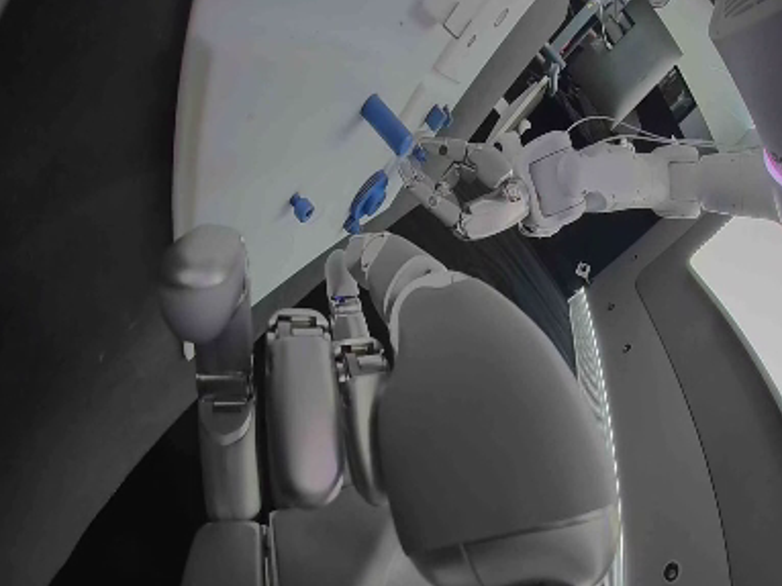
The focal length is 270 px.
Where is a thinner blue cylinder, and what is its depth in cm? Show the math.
Position in the image: (376, 113)
Edge pixels: (366, 100), (409, 149)
Size in pixels = √((409 - 366)² + (149 - 100)²) = 65 px
Actual size ≈ 4.1 cm
Depth = focal length · actual size / size in pixels = 270 · 4.1 / 65 = 17.0 cm
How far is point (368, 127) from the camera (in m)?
0.197
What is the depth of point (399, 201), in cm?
55.7
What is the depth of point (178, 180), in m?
0.089
